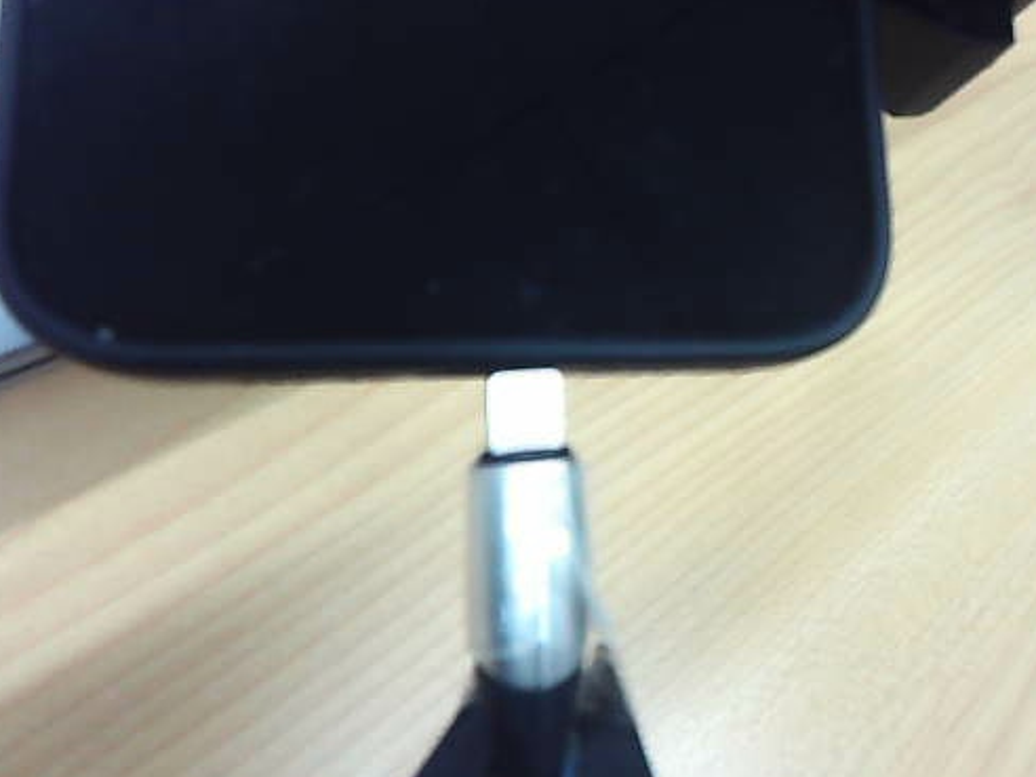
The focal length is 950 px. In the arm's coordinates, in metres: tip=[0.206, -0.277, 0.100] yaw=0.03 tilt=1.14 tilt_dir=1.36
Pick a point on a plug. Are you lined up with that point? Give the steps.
Plug: pixel (527, 506)
Going straight down, the gripper lands at: (359, 763)
Offset right in the picture ≈ -0.011 m (measured in the arm's xy plane; from this camera angle, the point appears right of the landing spot)
Offset up in the picture ≈ 0.010 m
Picture right, in the arm's axes = (cos(yaw), sin(yaw)) = (cos(0.03), sin(0.03)) = (1.000, 0.030)
Picture up, in the arm's axes = (-sin(yaw), cos(yaw)) = (-0.030, 1.000)
Move = offset right * picture right + offset up * picture up = -0.011 * (1.000, 0.030) + 0.010 * (-0.030, 1.000) = (-0.011, 0.010) m
Goal = tip + move = (0.206, -0.277) + (-0.011, 0.010) = (0.195, -0.267) m
Distance to move = sqrt((-0.011)^2 + 0.010^2) = 0.015 m
Lined up (within 0.02 m)? 0.015 < 0.02, so yes
